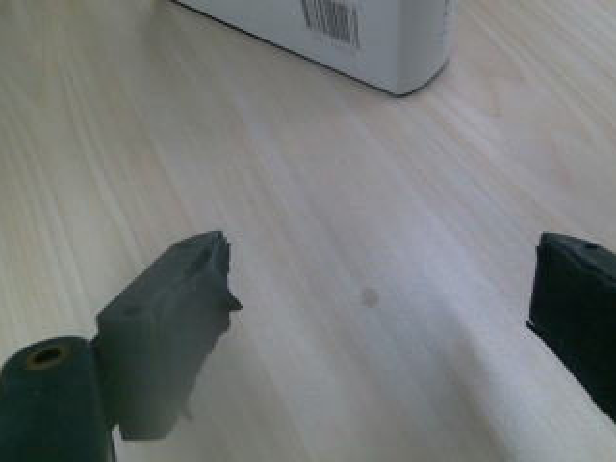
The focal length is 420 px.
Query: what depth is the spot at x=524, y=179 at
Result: about 6.1 in
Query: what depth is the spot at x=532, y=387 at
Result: about 5.0 in
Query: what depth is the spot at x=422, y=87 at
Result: about 7.1 in
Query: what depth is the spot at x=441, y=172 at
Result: about 6.4 in
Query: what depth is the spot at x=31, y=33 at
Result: about 9.1 in
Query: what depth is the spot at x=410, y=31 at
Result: about 5.8 in
